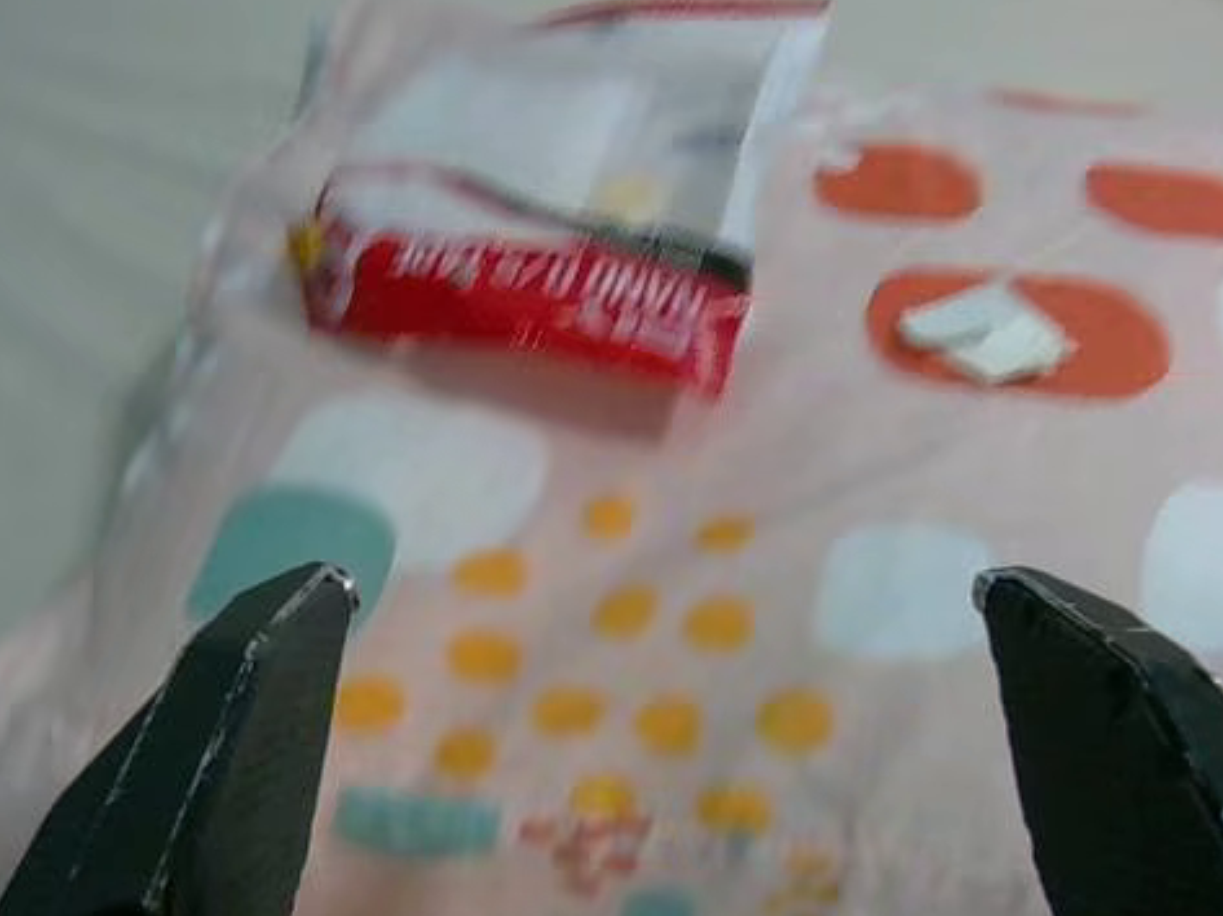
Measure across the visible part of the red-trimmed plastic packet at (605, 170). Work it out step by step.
Real span ≈ 12.1 cm
Opposite edges: (358, 128), (756, 196)
Span in the image = √((756 − 358)² + (196 − 128)²) = 404 px
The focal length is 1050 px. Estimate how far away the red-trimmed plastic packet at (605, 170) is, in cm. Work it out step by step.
Distance = focal length × real span ÷ span in the image = 1050 × 12.1 ÷ 404 = 31.4 cm
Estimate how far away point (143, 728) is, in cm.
7.6
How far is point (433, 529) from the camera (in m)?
0.258
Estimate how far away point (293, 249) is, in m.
0.287
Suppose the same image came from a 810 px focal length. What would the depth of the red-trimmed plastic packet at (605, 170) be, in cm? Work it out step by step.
Distance = focal length × real span ÷ span in the image = 810 × 12.1 ÷ 404 = 24.3 cm
